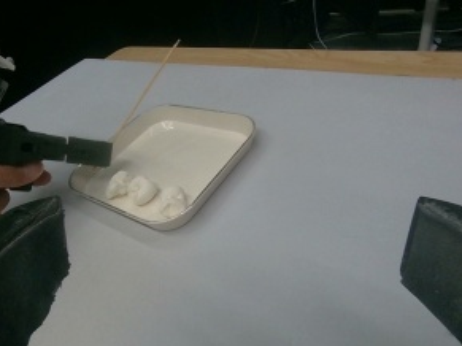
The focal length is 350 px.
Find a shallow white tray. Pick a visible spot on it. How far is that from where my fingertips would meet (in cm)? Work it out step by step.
Where the fingertips would meet: pixel (225, 210), depth ≈ 11.2 cm
Shallow white tray: pixel (180, 146), depth ≈ 35.9 cm
Forward = object depth - fingertip depth = 35.9 - 11.2 = 24.7 cm
Right of the fingertips ≈ -2.7 cm
Down from the fingertips ≈ -5.1 cm
Distance = √(forward² + right² + down²) = √(24.7² + (-2.7)² + (-5.1)²) = 25.4 cm
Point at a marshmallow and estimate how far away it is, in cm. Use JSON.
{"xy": [173, 197], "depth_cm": 28.8}
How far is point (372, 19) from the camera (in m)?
1.57
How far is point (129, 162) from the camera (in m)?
0.36
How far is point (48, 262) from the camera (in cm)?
7.9
